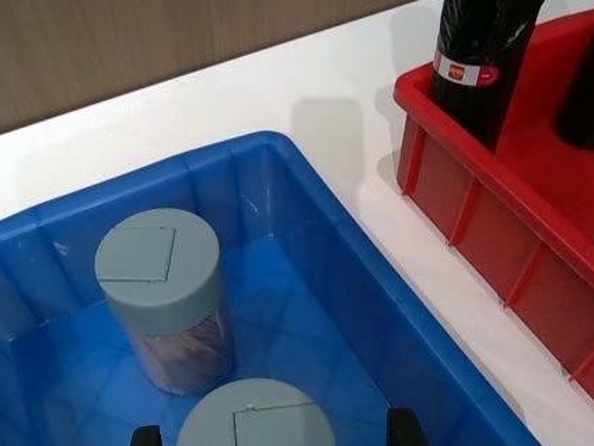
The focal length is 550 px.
1. Estimate the true distance between the spot at 220,27 and the spot at 240,222.
Roughly 20.4 centimeters.
2. Estimate the true distance between the spot at 488,35 and the spot at 156,93.
Roughly 25.5 centimeters.
3. Estimate the true distance between the spot at 465,427 and the spot at 182,414.
Roughly 12.6 centimeters.
4. Camera-wise, the spot at 465,427 or the spot at 156,93, which is closer?
The spot at 465,427.
5. the camera and the spot at 240,222 more than 14 centimeters apart?
Yes.
6. How far is the spot at 488,35 from me, looking through this camera?
Roughly 25.6 centimeters.
7. Relative to the camera, is the spot at 182,414 nearer than the spot at 220,27?
Yes.
